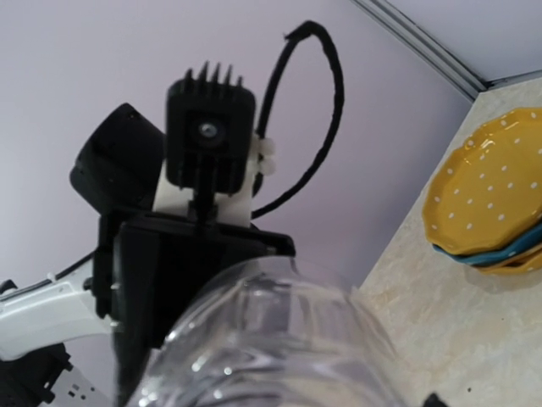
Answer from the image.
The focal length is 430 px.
Can you tell if the point at 345,153 is more than 16 in away from the camera? Reply YES or NO.
YES
The point at 17,136 — depth (inches)?
25.3 in
How far away does the point at 511,217 sit from the point where this was shot (inches)?
15.4 in
For this image, determine the depth of the point at 186,147. (Unit: inches)
7.0 in
